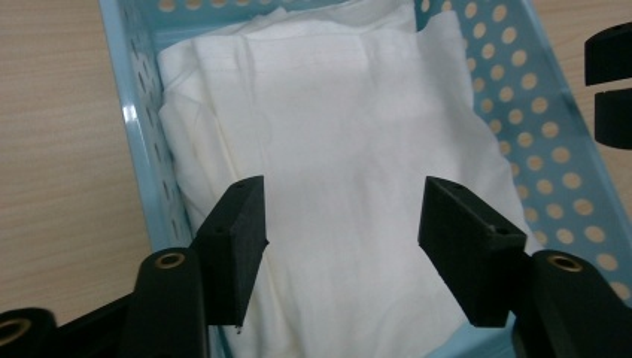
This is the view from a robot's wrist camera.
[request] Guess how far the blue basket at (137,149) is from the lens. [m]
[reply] Approx. 0.111 m
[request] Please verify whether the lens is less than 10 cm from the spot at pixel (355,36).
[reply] No
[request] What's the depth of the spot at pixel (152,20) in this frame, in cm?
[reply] Approx. 19.4 cm
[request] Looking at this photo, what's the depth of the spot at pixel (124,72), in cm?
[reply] Approx. 11.8 cm
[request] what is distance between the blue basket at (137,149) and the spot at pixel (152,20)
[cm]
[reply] Approx. 12.5 cm
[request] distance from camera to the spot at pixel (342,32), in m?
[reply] Approx. 0.218 m
